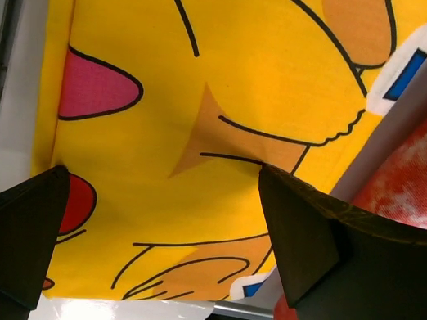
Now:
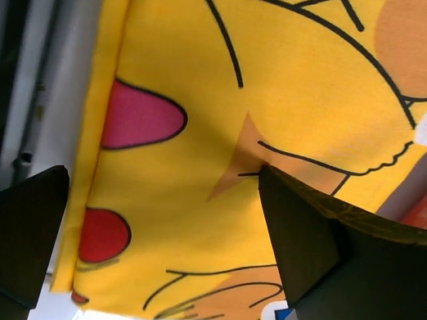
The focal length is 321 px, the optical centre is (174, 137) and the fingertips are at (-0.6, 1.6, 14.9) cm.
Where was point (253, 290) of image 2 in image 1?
[221, 265]
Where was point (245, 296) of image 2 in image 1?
[214, 271]
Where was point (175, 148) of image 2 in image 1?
[132, 120]
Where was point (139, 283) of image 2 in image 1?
[106, 259]
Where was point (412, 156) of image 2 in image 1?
[366, 125]
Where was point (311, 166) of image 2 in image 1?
[272, 141]
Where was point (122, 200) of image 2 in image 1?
[83, 171]
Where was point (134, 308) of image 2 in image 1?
[102, 287]
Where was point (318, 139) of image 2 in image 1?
[276, 110]
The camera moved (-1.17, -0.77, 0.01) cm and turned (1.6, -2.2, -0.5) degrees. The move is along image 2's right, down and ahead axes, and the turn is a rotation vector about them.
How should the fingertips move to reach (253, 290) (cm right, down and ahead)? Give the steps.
In image 1: (221, 265)
Lens distortion: small
With the camera's turn undone = (221, 265) rotated by (-1.6, 2.2, 0.5) degrees = (233, 277)
Parallax in x = 233 - 253 = -20 px
Pixels from centre = 233 - 174 = 59 px
Depth = (focal length * move right - pixels from centre * move ahead) / parallax = (321 * (-1.17) - 59 * 0.01) / (-20) = (-375.57 - 0.59) / (-20) = -376.16 / (-20) = 18.8 cm
Right of the camera = (x - centre x) * depth / focal length = (253 - 174) * 18.8 / 321 = 4.6 cm
Down from the camera = (y - centre y) * depth / focal length = (290 - 137) * 18.8 / 321 = 9.0 cm
Offset = (right, down, depth) - fingertips = (4.6, 9.0, 18.8) - (-0.6, 1.6, 14.9) = (5.2, 7.4, 3.9) cm
Between the fingers? no
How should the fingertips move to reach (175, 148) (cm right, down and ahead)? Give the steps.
In image 1: (132, 120)
Lens distortion: small
With the camera's turn undone = (132, 120) rotated by (-1.6, 2.2, 0.5) degrees = (145, 129)
Parallax in x = 145 - 175 = -30 px
Pixels from centre = 145 - 174 = -29 px
Depth = (focal length * move right - pixels from centre * move ahead) / parallax = (321 * (-1.17) - (-29) * 0.01) / (-30) = (-375.57 - (-0.29)) / (-30) = -375.28 / (-30) = 12.5 cm
Right of the camera = (x - centre x) * depth / focal length = (175 - 174) * 12.5 / 321 = 0.0 cm
Down from the camera = (y - centre y) * depth / focal length = (148 - 137) * 12.5 / 321 = 0.4 cm
Offset = (right, down, depth) - fingertips = (0.0, 0.4, 12.5) - (-0.6, 1.6, 14.9) = (0.6, -1.2, -2.4) cm
Between the fingers? no
